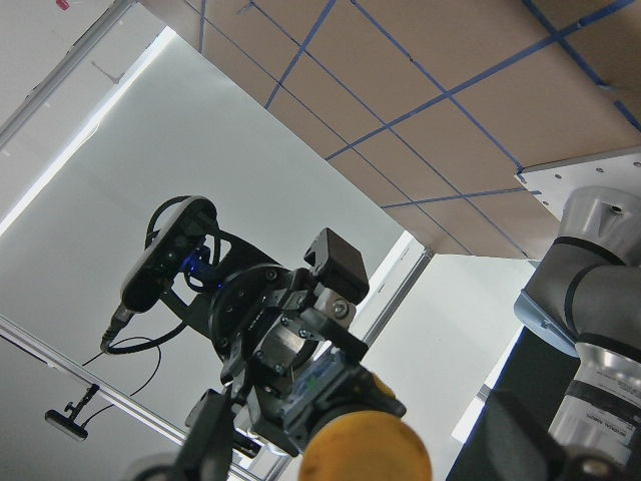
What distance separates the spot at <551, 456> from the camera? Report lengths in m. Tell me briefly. Roughly 0.105 m.
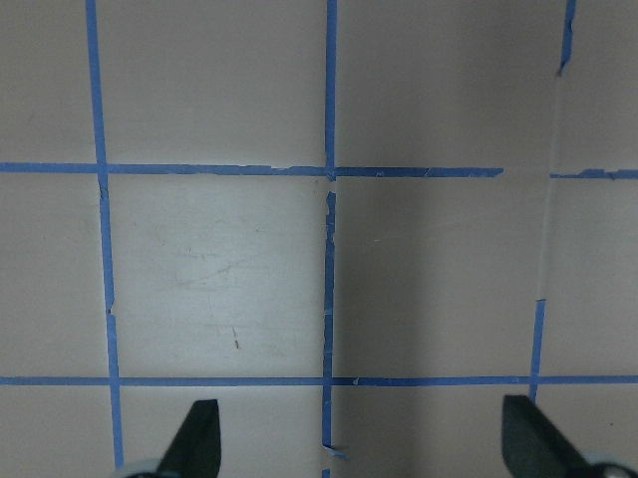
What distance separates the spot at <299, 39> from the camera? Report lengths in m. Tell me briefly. Roughly 0.457 m.
